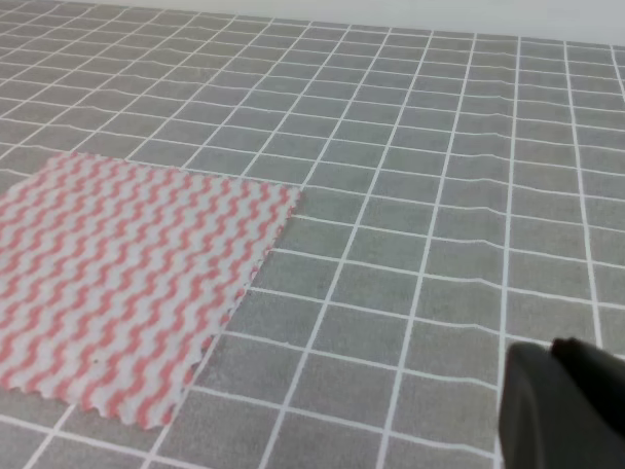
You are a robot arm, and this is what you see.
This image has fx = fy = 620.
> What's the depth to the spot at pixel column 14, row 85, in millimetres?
604 mm
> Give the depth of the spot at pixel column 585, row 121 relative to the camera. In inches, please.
21.0 in
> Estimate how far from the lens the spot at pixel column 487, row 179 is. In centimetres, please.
45.6 cm
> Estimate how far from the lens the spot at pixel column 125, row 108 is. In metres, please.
0.561 m
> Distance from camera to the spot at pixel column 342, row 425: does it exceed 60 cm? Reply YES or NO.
NO
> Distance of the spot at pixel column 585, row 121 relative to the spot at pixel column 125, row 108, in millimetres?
395 mm
